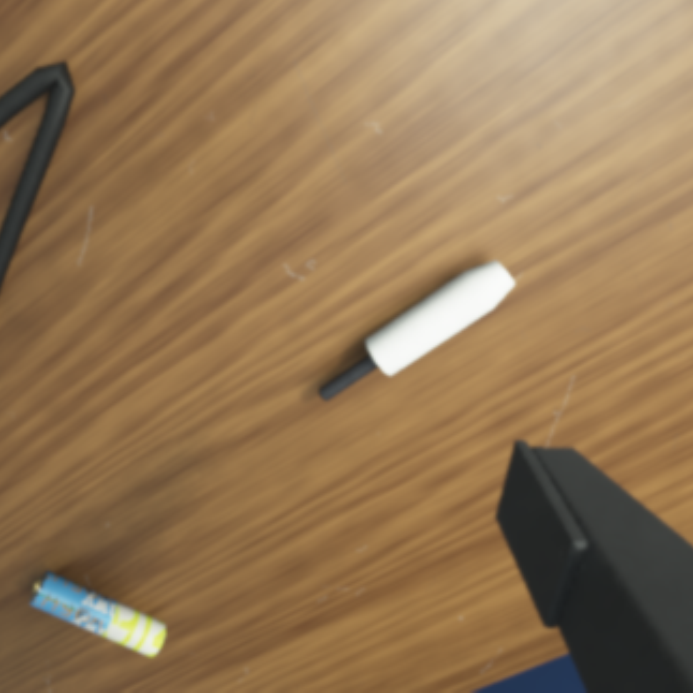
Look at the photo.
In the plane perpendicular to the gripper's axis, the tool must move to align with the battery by 4.7 cm left and 11.7 cm down.
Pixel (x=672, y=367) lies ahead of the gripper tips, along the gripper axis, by 7.3 cm.
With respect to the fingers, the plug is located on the right.
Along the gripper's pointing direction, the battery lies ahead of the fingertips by 6.6 cm.
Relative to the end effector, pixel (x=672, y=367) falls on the right.
